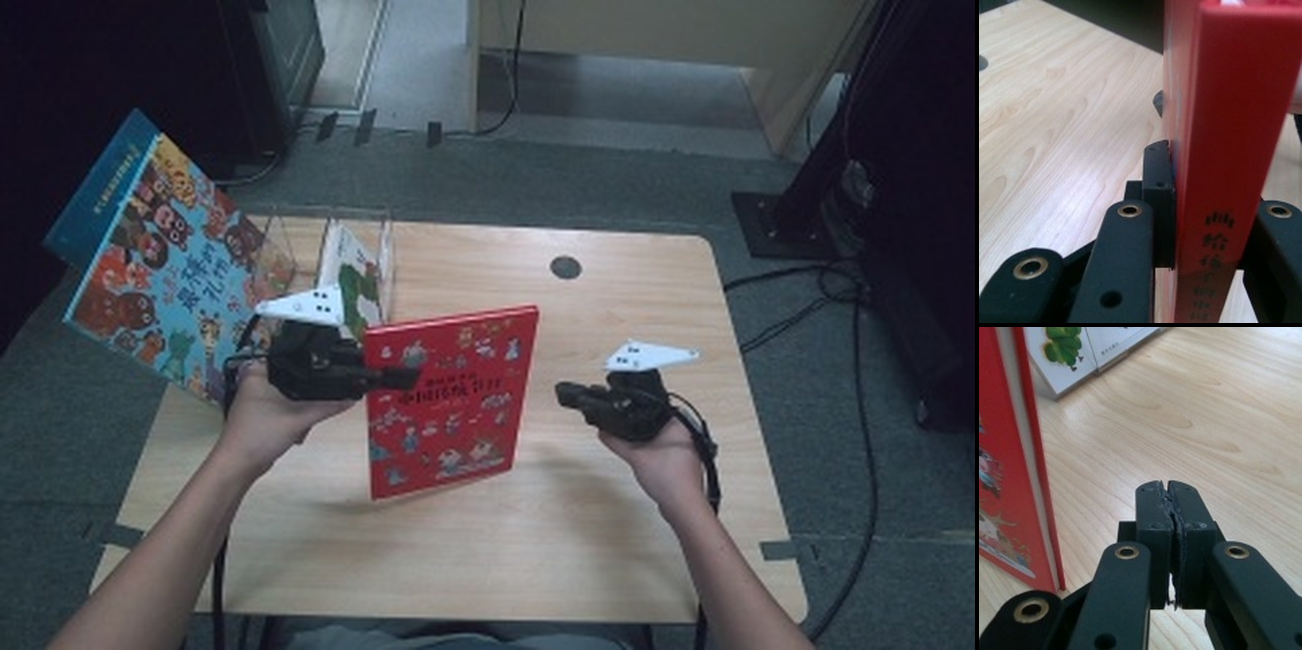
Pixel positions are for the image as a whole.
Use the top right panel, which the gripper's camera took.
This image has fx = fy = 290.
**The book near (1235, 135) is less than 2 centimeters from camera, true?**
Nope

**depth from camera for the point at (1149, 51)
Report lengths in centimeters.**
55.9 centimeters

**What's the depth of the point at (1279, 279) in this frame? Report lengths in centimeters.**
5.9 centimeters

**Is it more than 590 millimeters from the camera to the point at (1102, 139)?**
Nope

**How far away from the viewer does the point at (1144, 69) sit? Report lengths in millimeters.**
515 millimeters

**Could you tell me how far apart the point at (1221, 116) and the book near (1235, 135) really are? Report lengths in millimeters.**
4 millimeters

